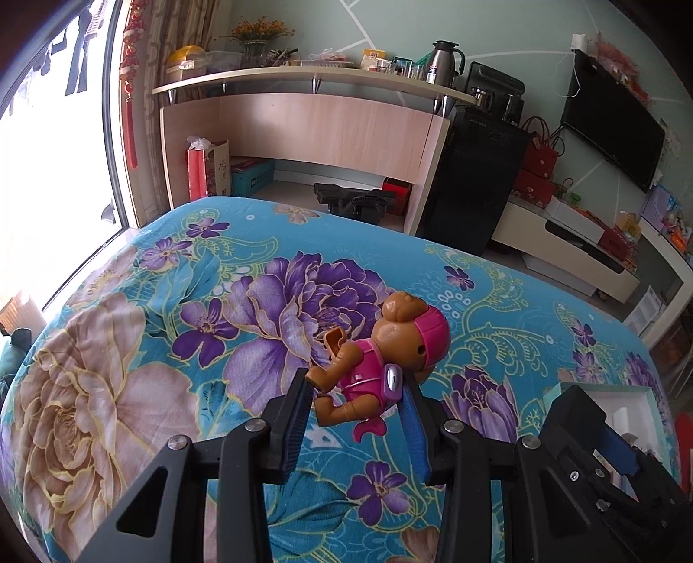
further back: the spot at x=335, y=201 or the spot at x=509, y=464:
spot at x=335, y=201
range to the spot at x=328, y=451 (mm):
172
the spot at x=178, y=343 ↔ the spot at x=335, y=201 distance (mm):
1083
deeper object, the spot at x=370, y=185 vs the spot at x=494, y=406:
spot at x=370, y=185
